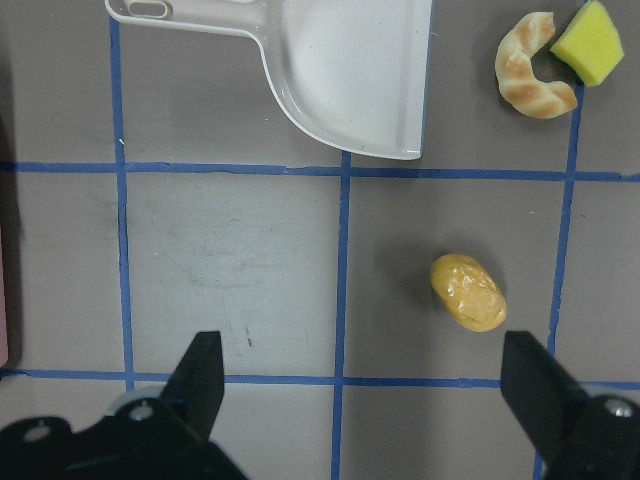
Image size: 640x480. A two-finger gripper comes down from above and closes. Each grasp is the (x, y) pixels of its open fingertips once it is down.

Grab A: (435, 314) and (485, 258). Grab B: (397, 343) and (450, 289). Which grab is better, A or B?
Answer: A

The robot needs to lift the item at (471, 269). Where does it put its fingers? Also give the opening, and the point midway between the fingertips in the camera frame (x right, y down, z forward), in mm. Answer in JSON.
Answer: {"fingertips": [[436, 313], [492, 267]], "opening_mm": 75, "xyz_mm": [146, 54, 481]}

